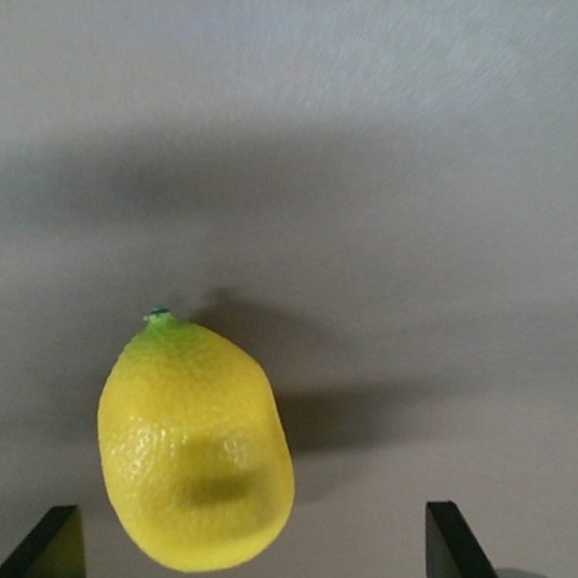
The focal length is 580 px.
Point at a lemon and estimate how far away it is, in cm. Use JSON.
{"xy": [197, 473], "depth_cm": 17.5}
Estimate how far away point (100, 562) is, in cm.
26.1
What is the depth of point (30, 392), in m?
0.23
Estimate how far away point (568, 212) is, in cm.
20.3
